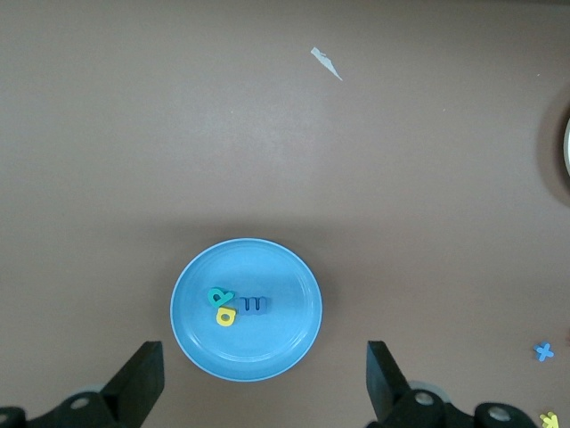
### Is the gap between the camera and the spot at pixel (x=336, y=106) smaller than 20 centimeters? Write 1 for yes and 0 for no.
0

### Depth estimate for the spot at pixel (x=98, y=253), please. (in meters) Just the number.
0.448

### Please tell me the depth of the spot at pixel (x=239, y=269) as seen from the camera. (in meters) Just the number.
0.462

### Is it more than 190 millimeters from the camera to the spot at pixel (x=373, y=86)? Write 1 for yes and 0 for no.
1

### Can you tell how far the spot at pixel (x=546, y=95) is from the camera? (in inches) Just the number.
18.6

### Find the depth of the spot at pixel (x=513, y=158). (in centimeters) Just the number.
48.0

